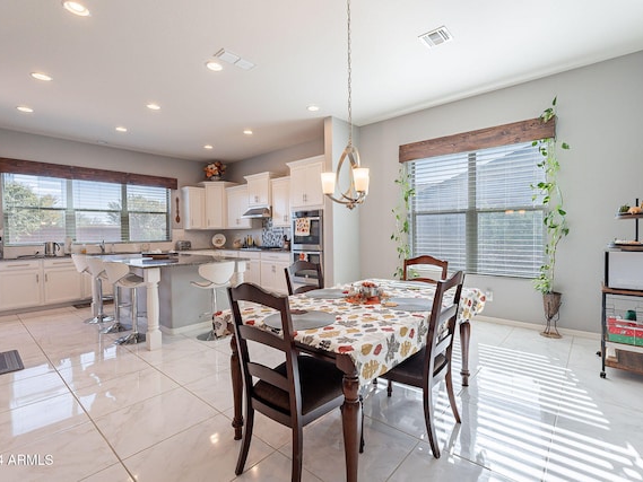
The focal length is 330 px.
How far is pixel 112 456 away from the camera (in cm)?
182

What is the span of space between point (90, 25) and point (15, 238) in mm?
4347

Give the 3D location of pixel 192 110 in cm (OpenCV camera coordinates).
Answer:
(-173, -177, 451)

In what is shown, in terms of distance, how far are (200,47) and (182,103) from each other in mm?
1449

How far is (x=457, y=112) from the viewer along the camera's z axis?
4167mm

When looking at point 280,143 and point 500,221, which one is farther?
point 280,143

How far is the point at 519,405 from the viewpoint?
2183 mm

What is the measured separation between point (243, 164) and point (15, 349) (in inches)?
201

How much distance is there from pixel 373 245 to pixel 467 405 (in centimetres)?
300

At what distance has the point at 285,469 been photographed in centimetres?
168

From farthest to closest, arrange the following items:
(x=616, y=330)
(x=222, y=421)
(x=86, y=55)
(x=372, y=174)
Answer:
(x=372, y=174) → (x=86, y=55) → (x=616, y=330) → (x=222, y=421)

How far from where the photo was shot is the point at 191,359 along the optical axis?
3166mm

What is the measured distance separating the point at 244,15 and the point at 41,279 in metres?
5.00

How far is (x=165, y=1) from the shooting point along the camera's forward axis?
240 centimetres

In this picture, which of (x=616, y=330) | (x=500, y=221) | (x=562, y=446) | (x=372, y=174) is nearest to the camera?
(x=562, y=446)

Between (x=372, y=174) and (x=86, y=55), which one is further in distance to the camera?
(x=372, y=174)

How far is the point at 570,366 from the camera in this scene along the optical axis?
8.95ft

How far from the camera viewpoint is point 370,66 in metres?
3.33

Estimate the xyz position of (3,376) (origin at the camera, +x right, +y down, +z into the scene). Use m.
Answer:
(-2.69, 1.15, 2.89)

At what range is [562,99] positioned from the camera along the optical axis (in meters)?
3.40

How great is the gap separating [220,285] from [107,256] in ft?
7.98

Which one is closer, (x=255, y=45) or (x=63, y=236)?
(x=255, y=45)

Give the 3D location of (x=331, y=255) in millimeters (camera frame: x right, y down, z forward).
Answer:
(156, 212, 4767)
